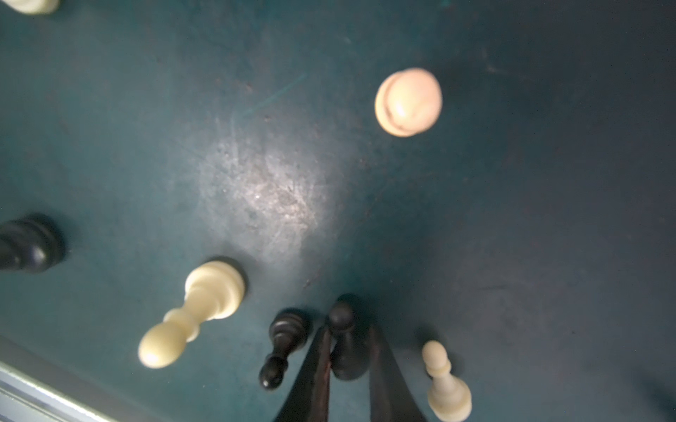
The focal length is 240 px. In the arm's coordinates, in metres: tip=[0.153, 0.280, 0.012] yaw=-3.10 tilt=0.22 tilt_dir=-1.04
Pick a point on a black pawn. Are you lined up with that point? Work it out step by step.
Black pawn: pixel (289, 327)
Where the gripper would land: (342, 342)
Error right in the image ≈ -0.021 m
Error up in the image ≈ 0.007 m
Image right, in the arm's axes = (cos(yaw), sin(yaw)) = (cos(-3.10), sin(-3.10)) = (-0.999, -0.042)
Image up, in the arm's axes = (-sin(yaw), cos(yaw)) = (0.042, -0.999)
Move = error right * image right + error up * image up = -0.021 * (-0.999, -0.042) + 0.007 * (0.042, -0.999) = (0.021, -0.006) m
Target = tip + move = (0.153, 0.280) + (0.021, -0.006) = (0.174, 0.274) m
Distance to move = sqrt(0.021^2 + (-0.006)^2) = 0.022 m
Lined up (within 0.02 m)? 0.022 >= 0.02, so no
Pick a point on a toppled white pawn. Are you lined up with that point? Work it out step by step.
Toppled white pawn: pixel (409, 93)
Where the gripper would land: (342, 342)
Error right in the image ≈ 0.015 m
Error up in the image ≈ 0.082 m
Image right, in the arm's axes = (cos(yaw), sin(yaw)) = (cos(-3.10), sin(-3.10)) = (-0.999, -0.042)
Image up, in the arm's axes = (-sin(yaw), cos(yaw)) = (0.042, -0.999)
Move = error right * image right + error up * image up = 0.015 * (-0.999, -0.042) + 0.082 * (0.042, -0.999) = (-0.012, -0.083) m
Target = tip + move = (0.153, 0.280) + (-0.012, -0.083) = (0.141, 0.197) m
Distance to move = sqrt((-0.012)^2 + (-0.083)^2) = 0.084 m
Lined up (within 0.02 m)? 0.084 >= 0.02, so no
